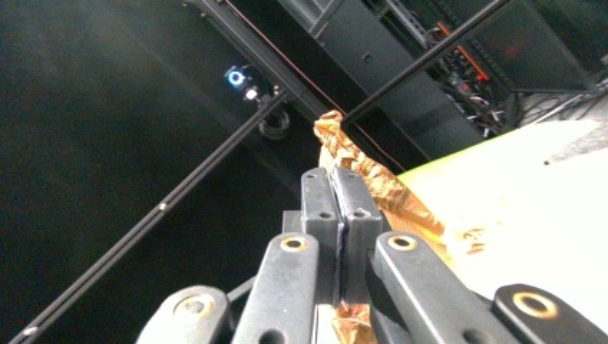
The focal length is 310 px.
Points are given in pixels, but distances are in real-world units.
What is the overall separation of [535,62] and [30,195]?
7.000 ft

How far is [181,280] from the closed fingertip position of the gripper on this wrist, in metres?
1.171

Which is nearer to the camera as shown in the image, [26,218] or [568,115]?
[26,218]

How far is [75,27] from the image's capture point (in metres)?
1.182

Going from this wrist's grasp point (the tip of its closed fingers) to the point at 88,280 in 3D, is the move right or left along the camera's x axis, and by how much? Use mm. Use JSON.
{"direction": "left", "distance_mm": 700}

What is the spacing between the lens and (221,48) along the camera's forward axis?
141.2 centimetres

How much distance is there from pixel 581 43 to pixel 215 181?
6.064ft

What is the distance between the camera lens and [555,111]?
1527 millimetres

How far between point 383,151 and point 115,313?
4.168 ft

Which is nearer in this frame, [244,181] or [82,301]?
[82,301]

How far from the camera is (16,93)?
1.061 metres

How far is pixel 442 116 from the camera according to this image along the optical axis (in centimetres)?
148.9

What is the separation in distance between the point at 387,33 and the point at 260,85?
61.0 cm

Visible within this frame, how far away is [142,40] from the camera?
4.185 ft

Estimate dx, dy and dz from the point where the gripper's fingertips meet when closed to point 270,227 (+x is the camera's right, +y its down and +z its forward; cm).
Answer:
(-14.4, 21.9, 119.4)

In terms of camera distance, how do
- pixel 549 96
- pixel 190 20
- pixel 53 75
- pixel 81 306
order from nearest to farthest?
pixel 81 306, pixel 53 75, pixel 190 20, pixel 549 96

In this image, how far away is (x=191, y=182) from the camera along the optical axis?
1.163 meters

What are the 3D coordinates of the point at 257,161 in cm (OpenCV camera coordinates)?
(-19.7, -5.1, 136.1)

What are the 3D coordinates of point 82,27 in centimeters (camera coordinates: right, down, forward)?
(-85.1, -56.1, 119.3)

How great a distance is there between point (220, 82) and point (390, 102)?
2.734ft

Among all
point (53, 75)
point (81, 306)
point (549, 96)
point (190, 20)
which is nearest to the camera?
point (81, 306)

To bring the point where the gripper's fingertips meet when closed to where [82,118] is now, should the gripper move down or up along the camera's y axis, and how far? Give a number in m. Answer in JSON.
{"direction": "up", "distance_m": 0.208}

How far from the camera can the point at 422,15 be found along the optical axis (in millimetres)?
1730

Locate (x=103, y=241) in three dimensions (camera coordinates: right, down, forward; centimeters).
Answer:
(-68.9, 23.8, 107.1)

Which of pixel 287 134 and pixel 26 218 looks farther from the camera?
pixel 287 134

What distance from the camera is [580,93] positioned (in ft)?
4.626

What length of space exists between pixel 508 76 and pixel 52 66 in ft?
7.001
